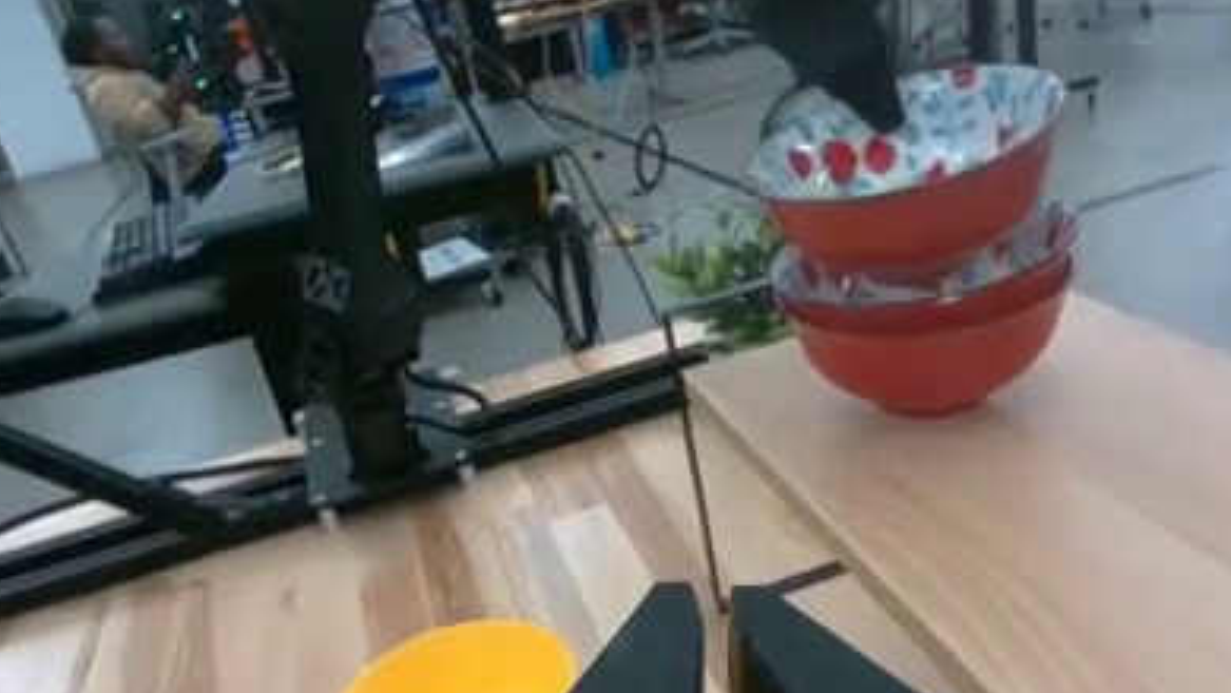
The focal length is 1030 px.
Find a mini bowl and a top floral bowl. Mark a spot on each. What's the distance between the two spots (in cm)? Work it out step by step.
Mini bowl: at (919, 374), depth: about 40.2 cm
Top floral bowl: at (900, 197), depth: about 35.4 cm
Difference in the image plane: about 6.1 cm
Depth difference = 40.2 - 35.4 = 4.8 cm
Total distance = sqrt(difference in the image plane^2 + depth difference^2) = sqrt(6.1^2 + 4.8^2) = 7.8 cm
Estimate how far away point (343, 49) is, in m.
0.617
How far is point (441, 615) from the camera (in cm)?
63.0
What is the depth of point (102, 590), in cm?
73.5
